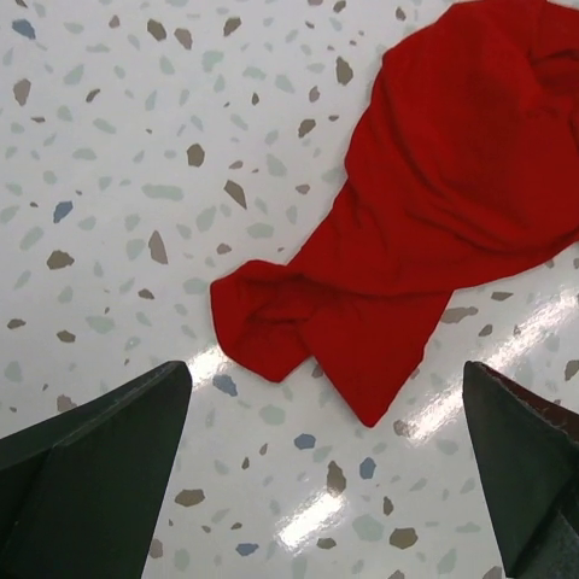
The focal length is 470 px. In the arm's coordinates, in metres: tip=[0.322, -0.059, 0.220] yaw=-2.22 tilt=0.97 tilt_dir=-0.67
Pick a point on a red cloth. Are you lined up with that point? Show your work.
Red cloth: at (507, 145)
Where the gripper would land, going straight down: (325, 360)
Offset right in the picture ≈ 0.129 m
Offset up in the picture ≈ 0.153 m
Picture right, in the arm's axes = (cos(yaw), sin(yaw)) = (cos(-2.22), sin(-2.22)) = (-0.605, -0.797)
Picture up, in the arm's axes = (-sin(yaw), cos(yaw)) = (0.797, -0.605)
Move = offset right × picture right + offset up × picture up = 0.129 × (-0.605, -0.797) + 0.153 × (0.797, -0.605) = (0.044, -0.195) m
Goal = tip + move = (0.322, -0.059) + (0.044, -0.195) = (0.366, -0.254) m
Length of the move = √(0.044² + (-0.195)²) = 0.200 m
Lined up (within 0.02 m)? 0.200 ≥ 0.02, so no
